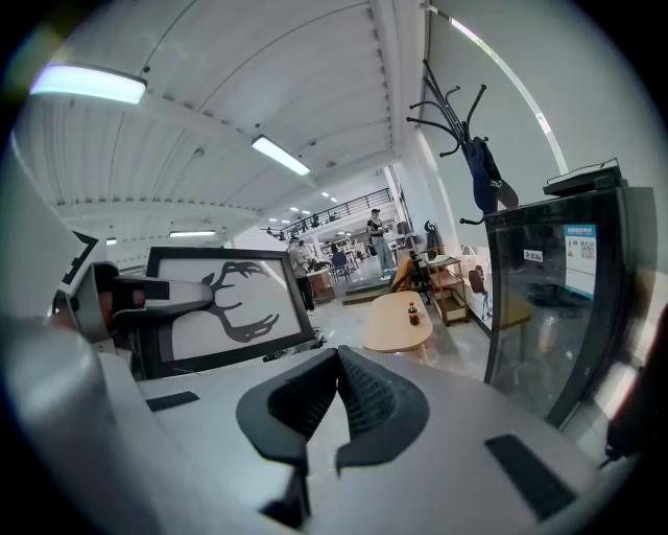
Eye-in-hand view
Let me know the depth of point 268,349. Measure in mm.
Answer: 175
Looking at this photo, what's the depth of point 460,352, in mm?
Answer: 1104
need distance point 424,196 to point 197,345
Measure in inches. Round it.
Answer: 116
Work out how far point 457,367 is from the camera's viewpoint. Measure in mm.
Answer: 980
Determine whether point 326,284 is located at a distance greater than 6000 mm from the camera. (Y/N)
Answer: N
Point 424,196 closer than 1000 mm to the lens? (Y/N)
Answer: N
